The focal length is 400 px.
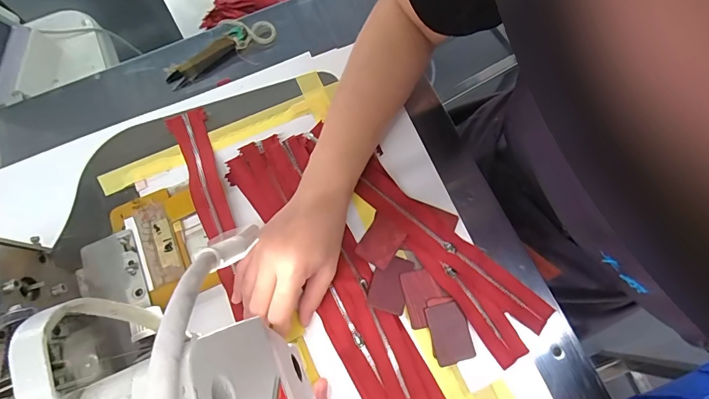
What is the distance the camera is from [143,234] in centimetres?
39.9

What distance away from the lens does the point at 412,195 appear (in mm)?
416

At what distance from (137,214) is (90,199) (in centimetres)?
6.0

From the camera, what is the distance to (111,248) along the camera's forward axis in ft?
1.28

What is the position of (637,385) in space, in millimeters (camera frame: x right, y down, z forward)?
(725, 476, 1026)

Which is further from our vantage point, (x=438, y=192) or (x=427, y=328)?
(x=438, y=192)

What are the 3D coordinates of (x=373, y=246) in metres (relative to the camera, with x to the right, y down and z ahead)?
(0.018, 0.045, 0.382)

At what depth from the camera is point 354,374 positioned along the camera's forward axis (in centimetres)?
36.0

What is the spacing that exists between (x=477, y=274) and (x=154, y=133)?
373mm

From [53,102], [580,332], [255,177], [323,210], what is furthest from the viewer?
[580,332]

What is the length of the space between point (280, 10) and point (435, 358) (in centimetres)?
41.4

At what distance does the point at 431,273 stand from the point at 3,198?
468mm

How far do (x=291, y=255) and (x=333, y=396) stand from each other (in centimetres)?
13.5

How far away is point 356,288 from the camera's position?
36.6 cm

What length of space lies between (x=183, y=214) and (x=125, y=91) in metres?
0.17

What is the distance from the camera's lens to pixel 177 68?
457 mm

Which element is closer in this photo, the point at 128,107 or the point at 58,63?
the point at 128,107

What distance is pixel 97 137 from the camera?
444 mm

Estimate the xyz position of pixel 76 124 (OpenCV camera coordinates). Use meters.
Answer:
(-0.310, -0.083, 0.447)

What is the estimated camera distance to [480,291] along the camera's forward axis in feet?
1.22

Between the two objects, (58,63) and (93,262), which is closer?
(93,262)

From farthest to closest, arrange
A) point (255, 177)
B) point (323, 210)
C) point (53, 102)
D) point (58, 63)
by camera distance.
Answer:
point (58, 63) > point (53, 102) > point (255, 177) > point (323, 210)

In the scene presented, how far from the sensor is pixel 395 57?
365mm
